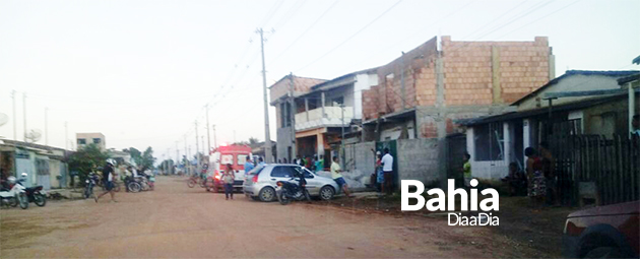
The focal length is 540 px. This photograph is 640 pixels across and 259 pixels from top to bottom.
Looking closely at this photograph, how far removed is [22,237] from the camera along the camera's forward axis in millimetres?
11211

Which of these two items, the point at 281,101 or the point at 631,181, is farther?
the point at 281,101

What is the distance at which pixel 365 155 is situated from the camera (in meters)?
26.2

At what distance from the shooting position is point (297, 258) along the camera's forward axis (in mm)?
8008

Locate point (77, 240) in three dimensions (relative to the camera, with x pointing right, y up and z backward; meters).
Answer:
(-4.68, -2.14, -10.40)

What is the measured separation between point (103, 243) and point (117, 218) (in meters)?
5.01

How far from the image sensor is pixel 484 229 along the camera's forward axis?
10.8m

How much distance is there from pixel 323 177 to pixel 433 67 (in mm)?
7904

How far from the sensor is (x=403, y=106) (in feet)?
88.5

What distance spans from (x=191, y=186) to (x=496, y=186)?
967 inches

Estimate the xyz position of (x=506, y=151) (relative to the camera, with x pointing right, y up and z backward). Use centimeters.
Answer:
(656, -79, -1894)

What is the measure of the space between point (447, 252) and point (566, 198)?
5857 mm

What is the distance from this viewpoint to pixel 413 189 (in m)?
22.0

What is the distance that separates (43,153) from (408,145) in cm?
2349

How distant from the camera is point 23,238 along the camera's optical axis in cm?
1103

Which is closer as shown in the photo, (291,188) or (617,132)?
(617,132)

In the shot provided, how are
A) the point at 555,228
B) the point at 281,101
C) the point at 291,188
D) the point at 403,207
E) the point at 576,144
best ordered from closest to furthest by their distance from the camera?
1. the point at 555,228
2. the point at 576,144
3. the point at 403,207
4. the point at 291,188
5. the point at 281,101

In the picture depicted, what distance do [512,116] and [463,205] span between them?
457 cm

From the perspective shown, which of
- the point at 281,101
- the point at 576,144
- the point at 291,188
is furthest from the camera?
the point at 281,101

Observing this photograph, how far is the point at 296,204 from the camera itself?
18547mm

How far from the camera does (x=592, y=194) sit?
11.9 metres

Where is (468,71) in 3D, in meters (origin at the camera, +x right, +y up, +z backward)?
(6.87, 2.67, -24.84)

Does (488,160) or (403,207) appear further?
(488,160)
